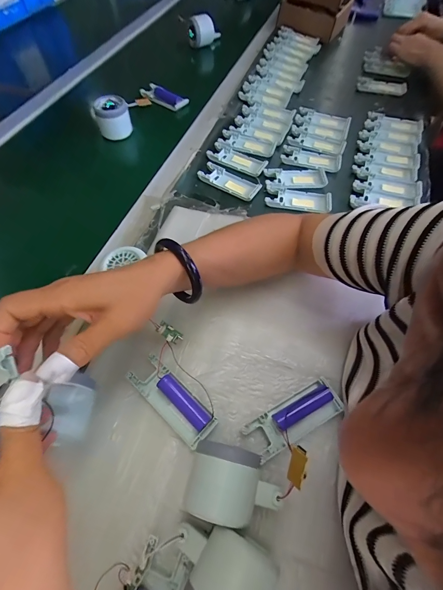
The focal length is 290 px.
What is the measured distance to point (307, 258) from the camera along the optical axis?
35.3 centimetres

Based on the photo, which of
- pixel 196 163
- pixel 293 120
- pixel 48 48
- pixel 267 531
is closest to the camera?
pixel 267 531

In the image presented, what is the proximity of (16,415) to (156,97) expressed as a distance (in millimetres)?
650

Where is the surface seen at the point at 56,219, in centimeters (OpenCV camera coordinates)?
(-50.7, -23.3, 89.9)

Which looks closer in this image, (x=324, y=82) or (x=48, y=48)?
(x=324, y=82)

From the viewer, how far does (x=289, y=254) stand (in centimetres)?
34.6

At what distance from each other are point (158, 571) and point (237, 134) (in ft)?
2.061

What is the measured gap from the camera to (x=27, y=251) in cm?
96.7

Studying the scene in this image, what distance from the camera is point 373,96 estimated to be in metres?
0.637

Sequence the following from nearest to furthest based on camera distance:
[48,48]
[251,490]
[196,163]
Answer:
[251,490] → [196,163] → [48,48]

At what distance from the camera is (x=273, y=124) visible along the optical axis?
1.903ft

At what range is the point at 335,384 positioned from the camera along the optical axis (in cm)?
32.0

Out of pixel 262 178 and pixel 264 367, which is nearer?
pixel 264 367

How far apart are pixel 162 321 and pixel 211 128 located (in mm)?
440

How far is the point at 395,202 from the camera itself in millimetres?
477

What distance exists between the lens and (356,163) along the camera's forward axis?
0.516 metres

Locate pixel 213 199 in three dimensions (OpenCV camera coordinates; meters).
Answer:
(-0.012, -0.156, 0.478)

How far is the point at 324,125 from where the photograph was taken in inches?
22.83

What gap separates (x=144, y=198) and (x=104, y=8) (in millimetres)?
1200

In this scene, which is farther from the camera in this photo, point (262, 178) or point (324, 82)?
point (324, 82)

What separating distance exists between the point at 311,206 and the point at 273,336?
0.245m

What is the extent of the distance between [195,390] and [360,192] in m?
0.411

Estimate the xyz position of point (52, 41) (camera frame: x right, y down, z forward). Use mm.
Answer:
(-543, -812, 938)
